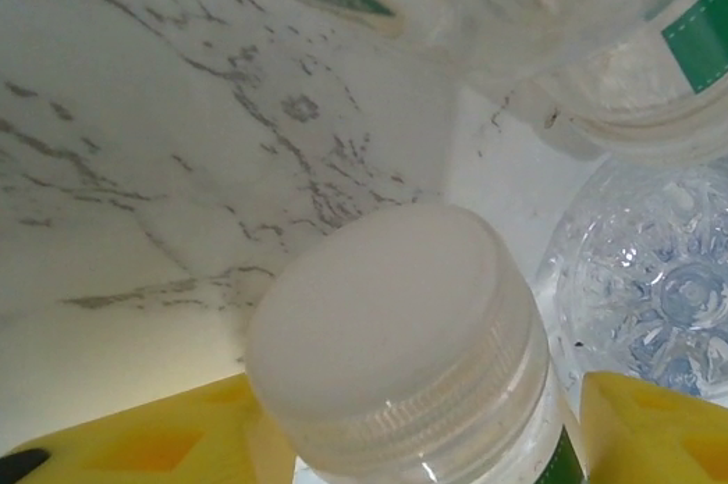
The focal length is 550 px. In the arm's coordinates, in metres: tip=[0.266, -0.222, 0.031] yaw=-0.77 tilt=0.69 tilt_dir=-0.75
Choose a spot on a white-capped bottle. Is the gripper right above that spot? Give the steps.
White-capped bottle: pixel (400, 342)
Spot straight below the gripper: (437, 398)
Error right in the picture ≈ -0.013 m
Error up in the picture ≈ 0.025 m
Picture right, in the arm's axes = (cos(yaw), sin(yaw)) = (cos(-0.77), sin(-0.77)) = (0.718, -0.696)
Picture up, in the arm's axes = (-sin(yaw), cos(yaw)) = (0.696, 0.718)
Move = error right × picture right + error up × picture up = -0.013 × (0.718, -0.696) + 0.025 × (0.696, 0.718) = (0.008, 0.027) m
Goal = tip + move = (0.266, -0.222) + (0.008, 0.027) = (0.274, -0.195) m
Distance to move = √(0.008² + 0.027²) = 0.028 m
Lined up (within 0.02 m)? 0.028 ≥ 0.02, so no
